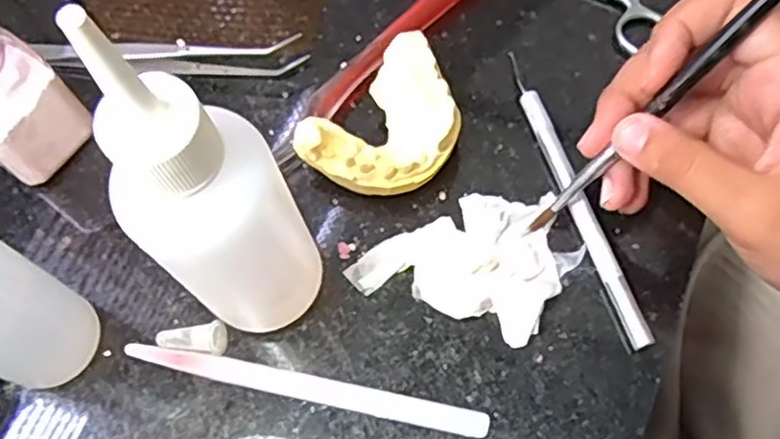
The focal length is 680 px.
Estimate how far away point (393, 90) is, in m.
0.260
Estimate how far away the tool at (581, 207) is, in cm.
26.9
